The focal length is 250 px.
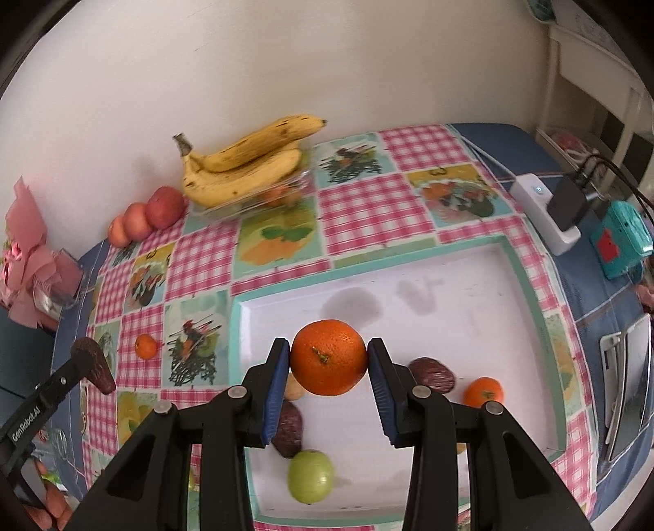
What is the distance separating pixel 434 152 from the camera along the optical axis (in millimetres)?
332

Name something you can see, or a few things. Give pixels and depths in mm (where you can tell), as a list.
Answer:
- green fruit [312,476]: 151 mm
- white tray [469,294]: 221 mm
- power strip [545,216]
- small tangerine [484,391]: 155 mm
- small tan fruit [294,389]

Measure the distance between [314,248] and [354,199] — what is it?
0.091 meters

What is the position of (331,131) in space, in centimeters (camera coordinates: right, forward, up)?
(1.0, 38.5, 26.2)

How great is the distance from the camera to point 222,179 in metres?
0.310

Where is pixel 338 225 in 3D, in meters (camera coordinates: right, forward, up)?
(0.015, 0.295, 0.066)

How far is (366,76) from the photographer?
299 millimetres

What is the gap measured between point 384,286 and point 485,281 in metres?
0.109

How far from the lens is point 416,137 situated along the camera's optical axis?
1.157 ft

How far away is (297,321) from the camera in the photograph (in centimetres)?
25.2

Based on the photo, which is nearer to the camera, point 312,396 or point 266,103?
point 312,396

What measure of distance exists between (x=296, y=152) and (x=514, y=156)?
1.195 ft

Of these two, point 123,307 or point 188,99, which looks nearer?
point 188,99

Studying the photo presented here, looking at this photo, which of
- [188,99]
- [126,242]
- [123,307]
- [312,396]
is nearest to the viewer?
[312,396]

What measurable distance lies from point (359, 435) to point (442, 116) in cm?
50.9

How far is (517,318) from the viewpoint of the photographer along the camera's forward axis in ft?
0.642

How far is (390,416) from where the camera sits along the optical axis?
0.232ft

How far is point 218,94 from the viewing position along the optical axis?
0.294 metres
